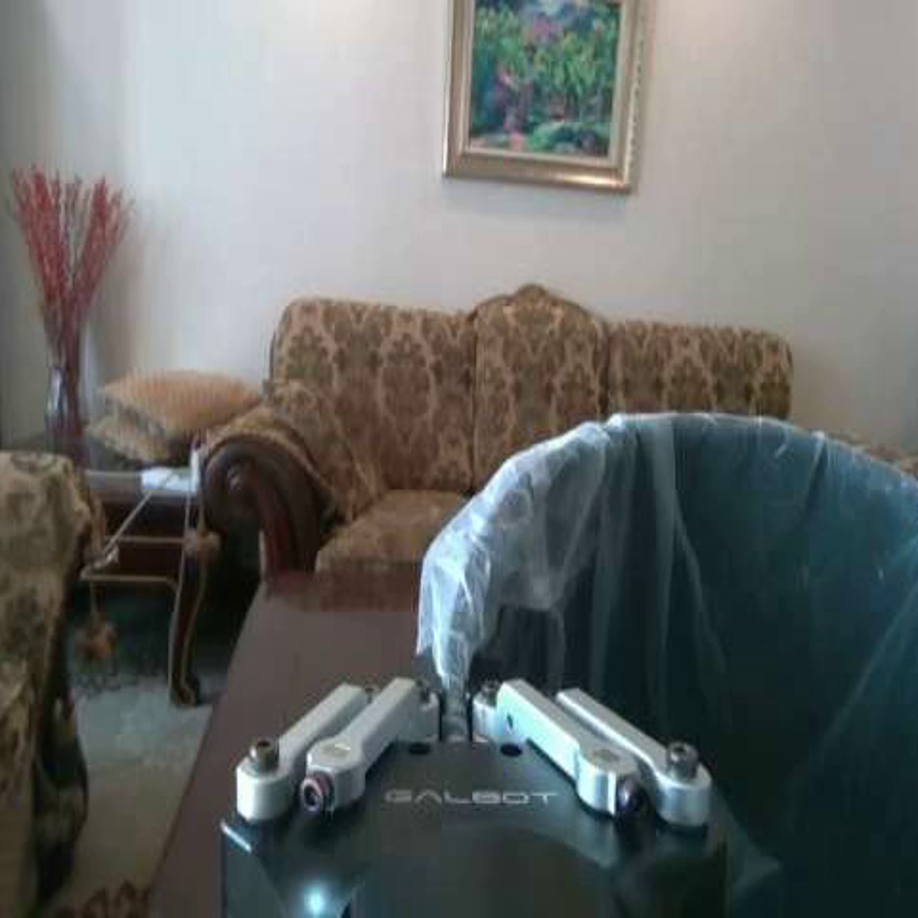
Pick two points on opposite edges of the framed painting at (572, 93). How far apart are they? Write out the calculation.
True size: about 81.2 cm
Opposite edges: (449, 88), (642, 97)
Size in pixels = sqrt((642 - 449)^2 + (97 - 88)^2) = 193 px
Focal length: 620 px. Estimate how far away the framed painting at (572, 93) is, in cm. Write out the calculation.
Distance = focal length * true size / size in pixels = 620 * 81.2 / 193 = 260.8 cm
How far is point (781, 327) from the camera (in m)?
2.789
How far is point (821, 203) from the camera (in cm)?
273.8
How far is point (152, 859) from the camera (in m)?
1.393
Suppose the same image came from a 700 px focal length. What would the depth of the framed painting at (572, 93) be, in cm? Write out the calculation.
Distance = focal length * true size / size in pixels = 700 * 81.2 / 193 = 294.5 cm
